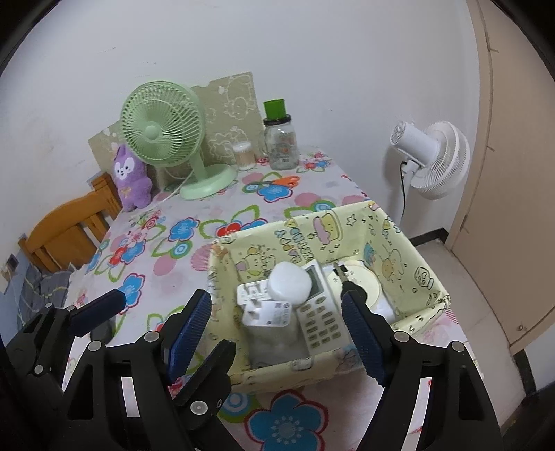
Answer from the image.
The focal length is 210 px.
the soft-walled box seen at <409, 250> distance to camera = 17.2 centimetres
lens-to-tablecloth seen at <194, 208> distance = 48.4 centimetres
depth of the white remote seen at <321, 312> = 20.9 centimetres
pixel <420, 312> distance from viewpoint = 12.8 centimetres
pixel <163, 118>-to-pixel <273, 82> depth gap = 16.2 centimetres
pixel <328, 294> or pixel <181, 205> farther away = Pixel <181, 205>
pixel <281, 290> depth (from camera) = 20.3 centimetres
